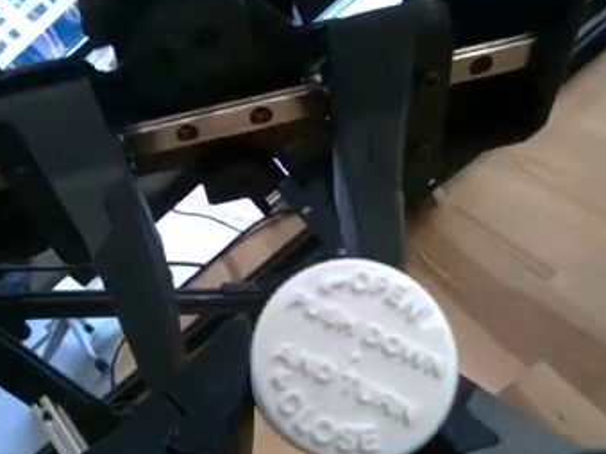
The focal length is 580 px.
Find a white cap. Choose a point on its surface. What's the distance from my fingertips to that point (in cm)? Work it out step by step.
Where the fingertips would meet: pixel (304, 341), depth: about 10.9 cm
White cap: pixel (354, 372), depth: about 6.6 cm
Ahead = object depth - fingertip depth = 6.6 - 10.9 = -4.3 cm
Right of the fingertips: about 0.2 cm
Down from the fingertips: about -0.4 cm
Distance = sqrt(ahead^2 + right^2 + down^2) = sqrt((-4.3)^2 + 0.2^2 + (-0.4)^2) = 4.3 cm
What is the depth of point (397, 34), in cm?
13.7
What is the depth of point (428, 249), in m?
0.526
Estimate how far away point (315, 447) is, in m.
0.065
